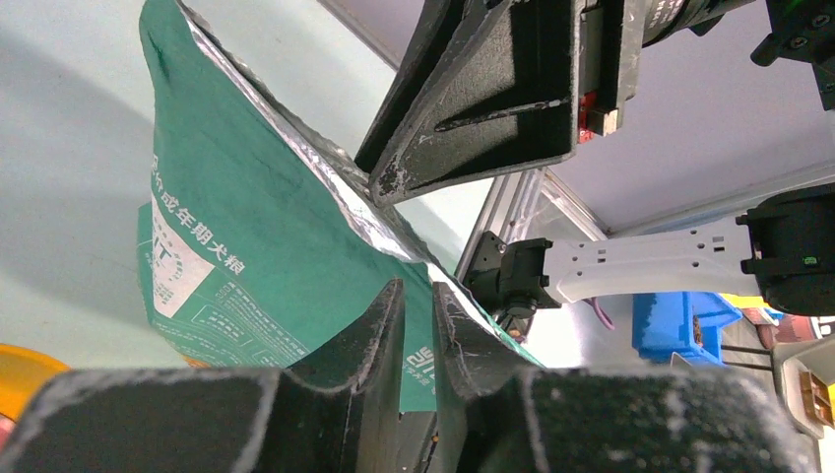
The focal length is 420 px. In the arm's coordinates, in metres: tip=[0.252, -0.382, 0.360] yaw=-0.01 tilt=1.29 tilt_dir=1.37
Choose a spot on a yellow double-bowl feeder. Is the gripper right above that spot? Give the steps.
Yellow double-bowl feeder: pixel (30, 369)
Going straight down, the gripper lands at: (232, 355)
Offset right in the picture ≈ -0.153 m
Offset up in the picture ≈ -0.017 m
Picture right, in the arm's axes = (cos(yaw), sin(yaw)) = (cos(-0.01), sin(-0.01)) = (1.000, -0.010)
Picture up, in the arm's axes = (-sin(yaw), cos(yaw)) = (0.010, 1.000)
Move = offset right × picture right + offset up × picture up = -0.153 × (1.000, -0.010) + (-0.017) × (0.010, 1.000) = (-0.153, -0.015) m
Goal = tip + move = (0.252, -0.382) + (-0.153, -0.015) = (0.099, -0.397) m
Distance to move = √((-0.153)² + (-0.015)²) = 0.154 m
Lined up (within 0.02 m)? 0.154 ≥ 0.02, so no
